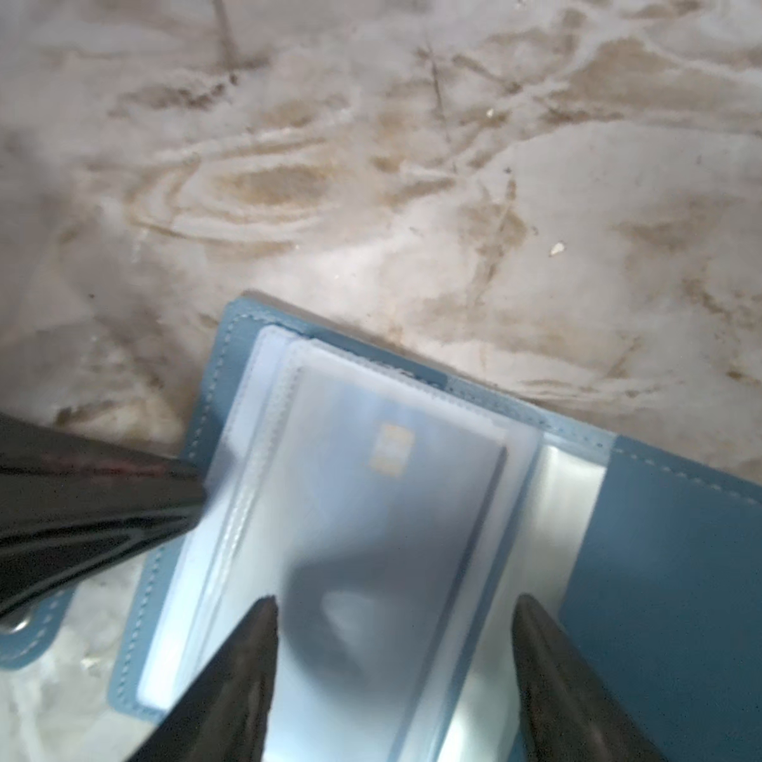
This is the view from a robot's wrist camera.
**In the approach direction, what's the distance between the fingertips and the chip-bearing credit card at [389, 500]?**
19 mm

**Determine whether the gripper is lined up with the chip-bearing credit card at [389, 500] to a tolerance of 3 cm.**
yes

